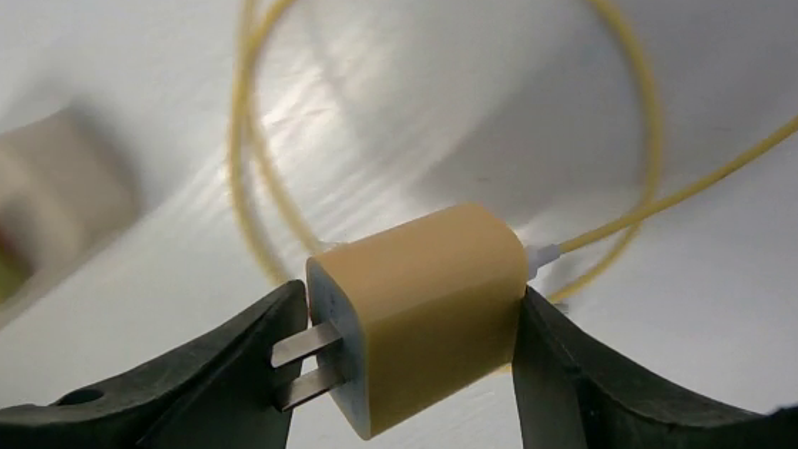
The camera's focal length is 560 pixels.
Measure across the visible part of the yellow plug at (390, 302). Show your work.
Actual size ≈ 4.2 cm
Edges: (358, 240), (442, 399)
Size in pixels = √((442 − 358)² + (399 − 240)²) = 180 px
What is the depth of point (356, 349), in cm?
11.1
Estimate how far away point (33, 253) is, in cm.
18.8
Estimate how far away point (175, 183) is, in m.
0.20
